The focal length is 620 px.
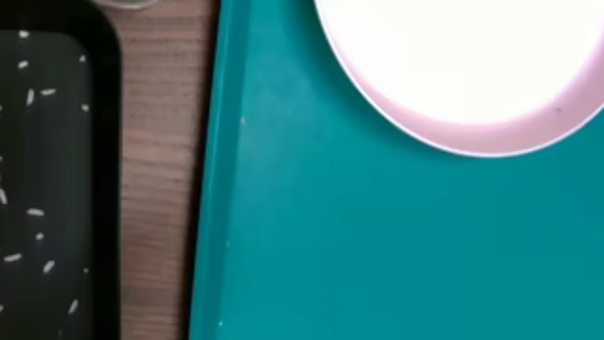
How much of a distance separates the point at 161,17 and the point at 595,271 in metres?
0.271

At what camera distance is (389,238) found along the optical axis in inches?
12.42

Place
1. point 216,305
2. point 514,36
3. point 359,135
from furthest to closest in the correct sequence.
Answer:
point 514,36 → point 359,135 → point 216,305

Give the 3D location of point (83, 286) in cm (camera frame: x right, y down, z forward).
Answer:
(-9.7, 5.2, 26.2)

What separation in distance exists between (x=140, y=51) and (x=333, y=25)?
9.0 centimetres

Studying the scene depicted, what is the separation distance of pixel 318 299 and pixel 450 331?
77 millimetres

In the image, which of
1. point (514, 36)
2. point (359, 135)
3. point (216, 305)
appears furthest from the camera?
point (514, 36)

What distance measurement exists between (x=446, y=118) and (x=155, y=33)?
149 mm

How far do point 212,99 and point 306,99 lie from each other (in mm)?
49

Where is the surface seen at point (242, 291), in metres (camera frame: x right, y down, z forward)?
(-0.029, 0.058, 0.289)

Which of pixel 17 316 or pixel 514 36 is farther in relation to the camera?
pixel 514 36

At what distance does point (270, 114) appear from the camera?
0.291 m

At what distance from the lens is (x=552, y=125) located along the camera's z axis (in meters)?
0.328

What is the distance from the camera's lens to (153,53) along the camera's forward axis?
0.273 m

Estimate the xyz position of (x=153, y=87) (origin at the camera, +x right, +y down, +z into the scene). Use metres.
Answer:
(-0.067, -0.037, 0.273)

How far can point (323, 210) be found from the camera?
30.2cm

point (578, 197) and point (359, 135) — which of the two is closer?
point (359, 135)

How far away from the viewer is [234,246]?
28.7cm

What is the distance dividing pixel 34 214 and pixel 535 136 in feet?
0.801

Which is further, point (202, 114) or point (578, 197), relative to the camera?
point (578, 197)

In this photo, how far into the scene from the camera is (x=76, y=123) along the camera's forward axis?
259mm

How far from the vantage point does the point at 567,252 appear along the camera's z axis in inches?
13.89

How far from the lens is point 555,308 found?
0.352 meters
